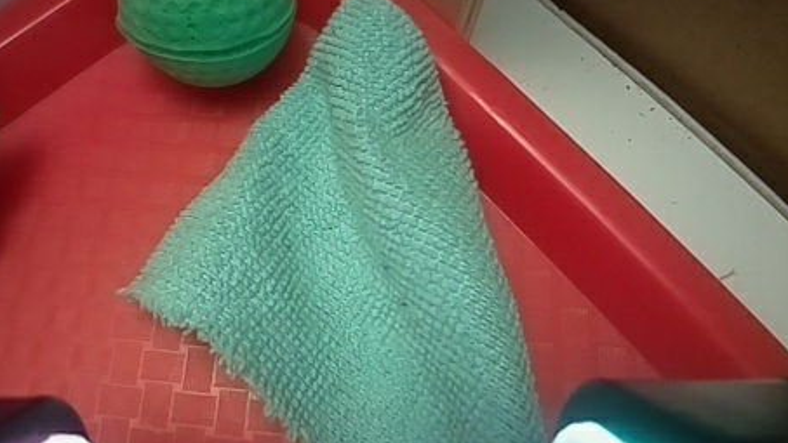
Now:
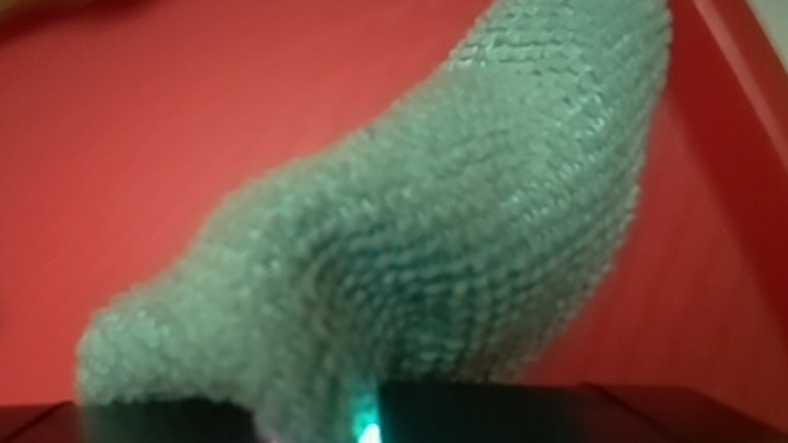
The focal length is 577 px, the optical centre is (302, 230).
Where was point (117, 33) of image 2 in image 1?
out of view
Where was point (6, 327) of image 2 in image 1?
out of view
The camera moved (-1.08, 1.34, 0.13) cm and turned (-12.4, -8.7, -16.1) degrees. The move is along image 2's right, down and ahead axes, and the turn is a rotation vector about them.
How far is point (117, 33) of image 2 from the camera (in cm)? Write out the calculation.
Same point in image 1: out of view, so can't triangulate
Depth by eye ≈ 14.3 cm
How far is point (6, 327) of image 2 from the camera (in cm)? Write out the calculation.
Same point in image 1: out of view, so can't triangulate
Depth by eye ≈ 13.9 cm
